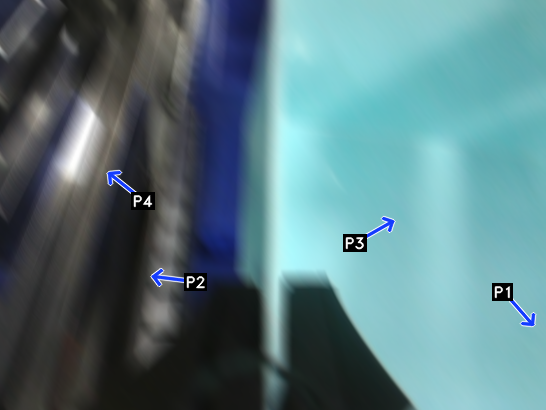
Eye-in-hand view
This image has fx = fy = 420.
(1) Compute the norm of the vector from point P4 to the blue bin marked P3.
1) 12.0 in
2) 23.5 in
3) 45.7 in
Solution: 1
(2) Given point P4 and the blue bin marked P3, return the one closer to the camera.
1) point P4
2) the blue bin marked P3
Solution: 2
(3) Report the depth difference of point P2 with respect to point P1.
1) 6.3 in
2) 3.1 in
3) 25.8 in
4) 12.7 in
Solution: 1
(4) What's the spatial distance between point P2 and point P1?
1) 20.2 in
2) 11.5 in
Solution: 2
